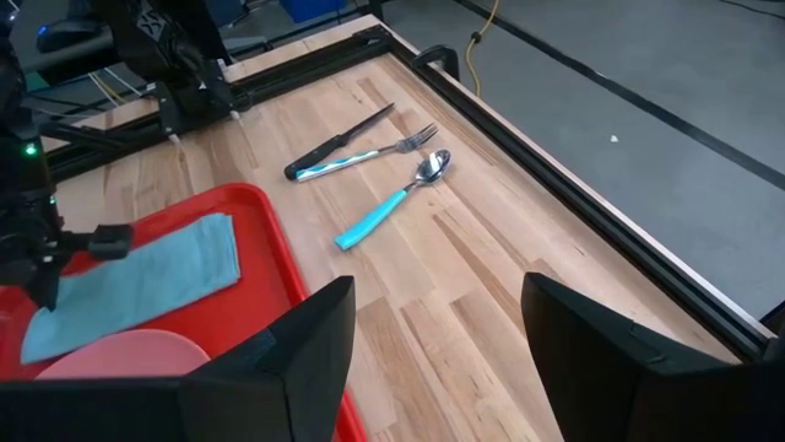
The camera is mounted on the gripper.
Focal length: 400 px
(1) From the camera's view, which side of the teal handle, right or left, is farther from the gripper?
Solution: left
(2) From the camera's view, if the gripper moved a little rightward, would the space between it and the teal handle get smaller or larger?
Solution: larger
